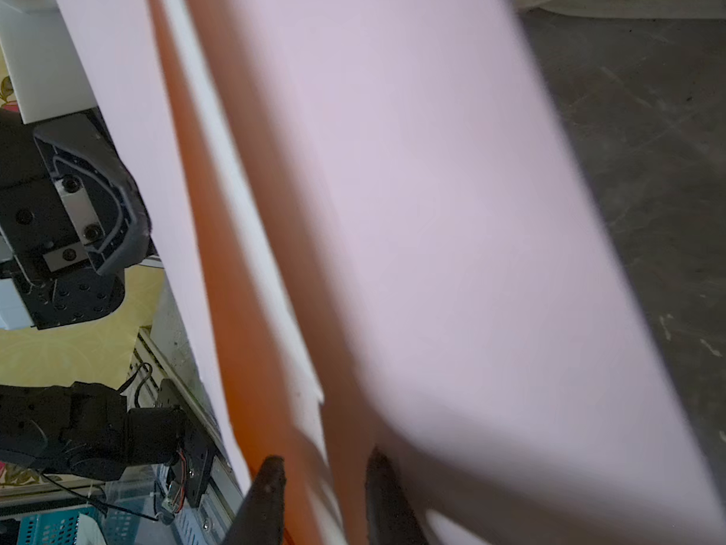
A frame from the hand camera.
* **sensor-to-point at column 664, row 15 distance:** 20.4 cm.
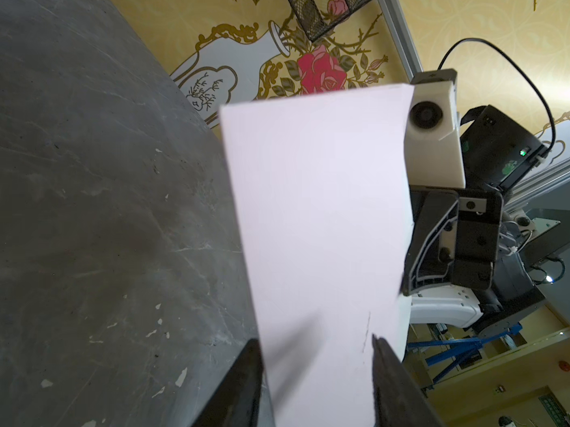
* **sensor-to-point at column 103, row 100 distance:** 32.8 cm.
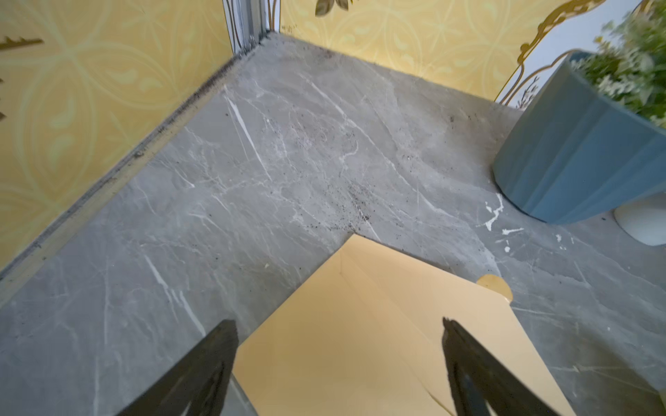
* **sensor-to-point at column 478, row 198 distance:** 26.7 cm.
